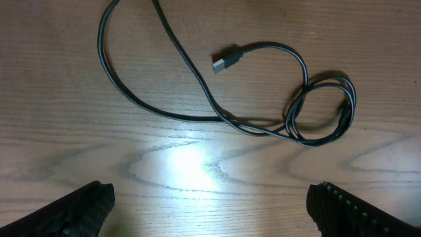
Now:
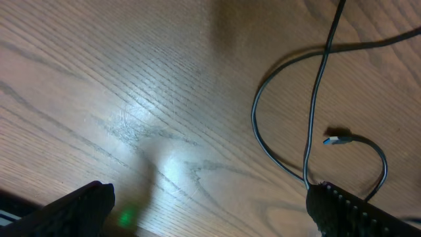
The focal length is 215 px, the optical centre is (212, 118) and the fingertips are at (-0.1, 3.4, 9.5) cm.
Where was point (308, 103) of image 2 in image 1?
[171, 43]
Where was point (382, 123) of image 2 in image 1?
[262, 17]
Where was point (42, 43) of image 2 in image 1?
out of view
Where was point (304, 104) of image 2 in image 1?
[169, 47]
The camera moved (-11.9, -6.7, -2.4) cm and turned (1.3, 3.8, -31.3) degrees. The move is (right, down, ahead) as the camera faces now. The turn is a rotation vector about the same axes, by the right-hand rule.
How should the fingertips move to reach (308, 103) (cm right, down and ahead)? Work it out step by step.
In image 1: (171, 43)
Lens distortion: small
Without the rotation = (171, 43) rotated by (-1.3, -3.8, 31.3) degrees = (201, 33)
Disparity in x = 201 - 308 = -107 px
Pixels from centre = 201 - 212 = -11 px
Depth = (focal length * move right - pixels from centre * move ahead) / disparity = (215 * (-11.9) - (-11) * (-2.4)) / (-107) = (-2558.5 - 26.4) / (-107) = -2584.9 / (-107) = 24.2 cm
Right of the camera ≈ 11.0 cm
Down from the camera ≈ -1.8 cm
Offset = (right, down, depth) - fingertips = (11.0, -1.8, 24.2) - (-0.1, 3.4, 9.5) = (11.1, -5.2, 14.7) cm
Between the fingers? no
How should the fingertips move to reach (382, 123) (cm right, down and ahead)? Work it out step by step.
In image 1: (262, 17)
Lens distortion: small
Without the rotation = (262, 17) rotated by (-1.3, -3.8, 31.3) degrees = (290, 60)
Disparity in x = 290 - 382 = -92 px
Pixels from centre = 290 - 212 = 78 px
Depth = (focal length * move right - pixels from centre * move ahead) / disparity = (215 * (-11.9) - 78 * (-2.4)) / (-92) = (-2558.5 - (-187.2)) / (-92) = -2371.3 / (-92) = 25.8 cm
Right of the camera ≈ 20.8 cm
Down from the camera ≈ 0.5 cm
Offset = (right, down, depth) - fingertips = (20.8, 0.5, 25.8) - (-0.1, 3.4, 9.5) = (20.9, -2.9, 16.3) cm
Between the fingers? no
